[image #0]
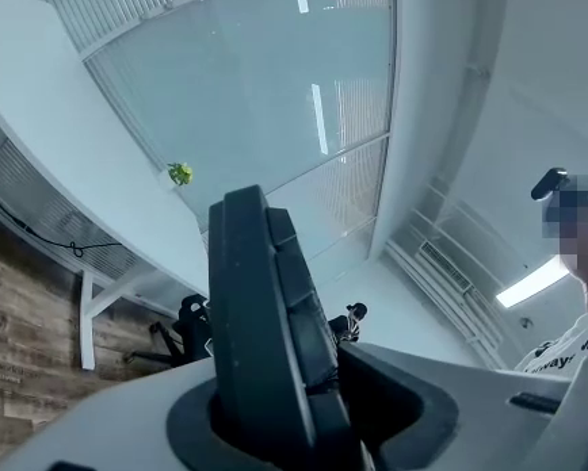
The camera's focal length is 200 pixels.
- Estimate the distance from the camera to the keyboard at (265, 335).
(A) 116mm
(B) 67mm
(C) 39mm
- B
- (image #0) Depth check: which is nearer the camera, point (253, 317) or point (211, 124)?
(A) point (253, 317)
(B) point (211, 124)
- A
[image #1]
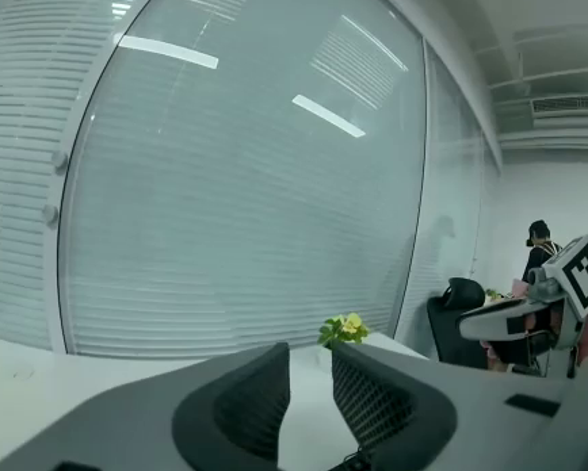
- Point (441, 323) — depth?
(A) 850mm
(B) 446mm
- A
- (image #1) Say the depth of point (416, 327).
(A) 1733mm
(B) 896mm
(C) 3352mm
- B
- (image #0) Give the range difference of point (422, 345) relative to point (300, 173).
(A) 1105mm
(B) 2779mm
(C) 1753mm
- A
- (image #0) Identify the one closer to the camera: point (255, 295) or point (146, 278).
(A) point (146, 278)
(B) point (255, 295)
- B
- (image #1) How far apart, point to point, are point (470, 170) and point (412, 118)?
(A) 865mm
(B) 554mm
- A
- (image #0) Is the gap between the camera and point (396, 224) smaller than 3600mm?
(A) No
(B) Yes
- B
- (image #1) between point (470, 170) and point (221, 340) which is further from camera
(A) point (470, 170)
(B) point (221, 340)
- A
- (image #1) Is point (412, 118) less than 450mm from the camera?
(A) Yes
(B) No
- B
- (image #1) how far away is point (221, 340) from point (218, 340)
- 7mm
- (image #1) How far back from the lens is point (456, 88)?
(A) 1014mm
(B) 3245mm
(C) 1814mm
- A
